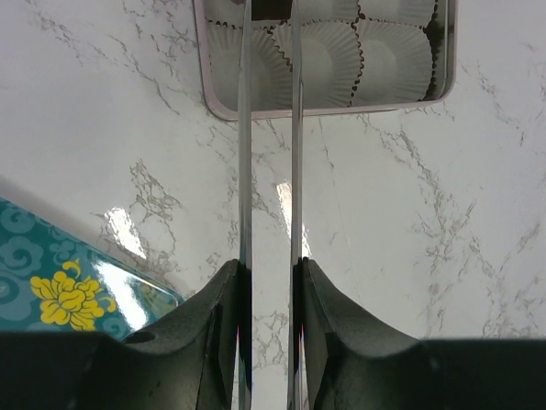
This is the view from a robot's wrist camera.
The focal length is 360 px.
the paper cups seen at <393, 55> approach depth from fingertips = 0.212 meters
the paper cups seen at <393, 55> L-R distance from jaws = right by 0.100 meters
